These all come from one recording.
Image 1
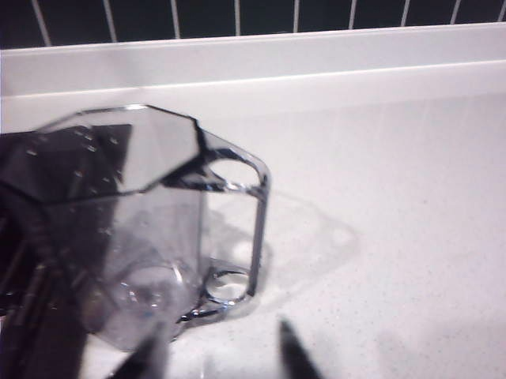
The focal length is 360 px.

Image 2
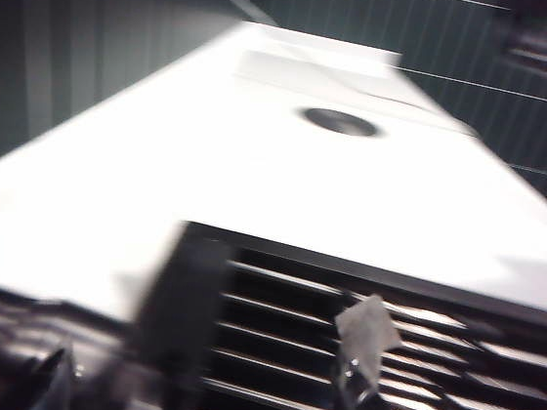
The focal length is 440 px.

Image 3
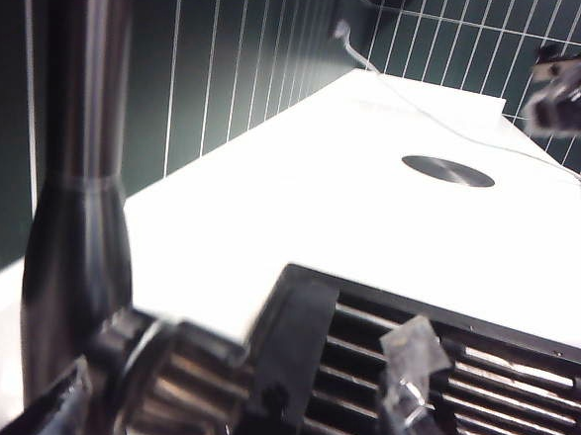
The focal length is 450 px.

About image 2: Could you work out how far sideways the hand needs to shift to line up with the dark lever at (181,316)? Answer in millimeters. The lateral offset of the dark lever at (181,316) from the gripper fingertips is 32 millimetres to the left.
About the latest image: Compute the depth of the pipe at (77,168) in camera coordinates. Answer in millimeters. From where the picture was taken, the pipe at (77,168) is about 149 millimetres away.
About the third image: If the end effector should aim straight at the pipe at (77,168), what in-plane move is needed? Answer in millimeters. For the TCP to aim directly at the pipe at (77,168), the required in-plane correction is 56 millimetres to the left and 19 millimetres up.
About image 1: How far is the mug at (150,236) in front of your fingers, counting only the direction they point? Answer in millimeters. The approach depth from the fingertips to the mug at (150,236) is about 47 millimetres.
